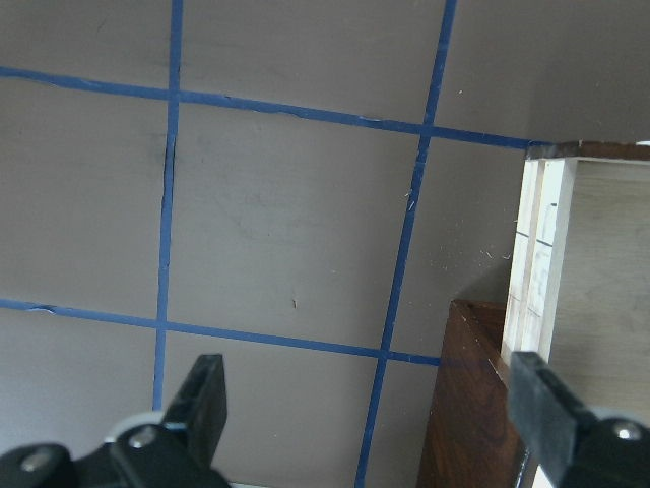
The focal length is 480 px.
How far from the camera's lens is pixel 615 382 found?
14.44 inches

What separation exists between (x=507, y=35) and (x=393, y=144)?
13.8cm

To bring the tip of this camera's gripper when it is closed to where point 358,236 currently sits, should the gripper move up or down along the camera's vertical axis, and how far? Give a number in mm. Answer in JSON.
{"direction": "up", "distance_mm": 45}

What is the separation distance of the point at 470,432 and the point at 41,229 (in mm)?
451

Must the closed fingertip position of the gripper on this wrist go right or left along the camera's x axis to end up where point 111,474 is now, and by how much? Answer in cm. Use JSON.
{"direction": "left", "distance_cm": 5.4}

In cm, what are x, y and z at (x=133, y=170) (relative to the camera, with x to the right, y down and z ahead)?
(-19.3, -7.0, 46.0)

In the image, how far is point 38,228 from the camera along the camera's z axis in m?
0.476

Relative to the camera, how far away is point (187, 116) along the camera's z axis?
44.6 centimetres

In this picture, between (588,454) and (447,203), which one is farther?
(447,203)

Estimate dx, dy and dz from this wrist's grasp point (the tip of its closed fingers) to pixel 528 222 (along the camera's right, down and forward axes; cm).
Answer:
(13.1, -5.4, 18.6)

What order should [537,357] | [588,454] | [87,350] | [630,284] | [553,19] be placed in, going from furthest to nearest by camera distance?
[87,350], [553,19], [630,284], [537,357], [588,454]

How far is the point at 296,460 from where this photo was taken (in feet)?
1.779

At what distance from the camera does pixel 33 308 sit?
1.636ft

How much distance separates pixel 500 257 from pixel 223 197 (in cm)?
28.2

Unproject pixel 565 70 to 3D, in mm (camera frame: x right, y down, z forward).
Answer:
(212, -157, 432)

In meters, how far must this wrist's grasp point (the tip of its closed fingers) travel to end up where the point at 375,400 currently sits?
0.388

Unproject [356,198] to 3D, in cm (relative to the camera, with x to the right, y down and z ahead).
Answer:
(2.4, -4.3, 46.5)

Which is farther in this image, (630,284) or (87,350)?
(87,350)

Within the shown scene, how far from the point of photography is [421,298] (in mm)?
490

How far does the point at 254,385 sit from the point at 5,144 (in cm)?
34.5

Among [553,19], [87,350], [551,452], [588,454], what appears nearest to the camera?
[588,454]

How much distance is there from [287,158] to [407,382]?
0.271 m

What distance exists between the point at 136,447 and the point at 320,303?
0.400 metres

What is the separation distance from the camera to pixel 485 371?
0.376 m

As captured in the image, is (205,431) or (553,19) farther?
(553,19)

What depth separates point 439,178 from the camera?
459mm

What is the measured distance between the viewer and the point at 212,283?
1.602 feet
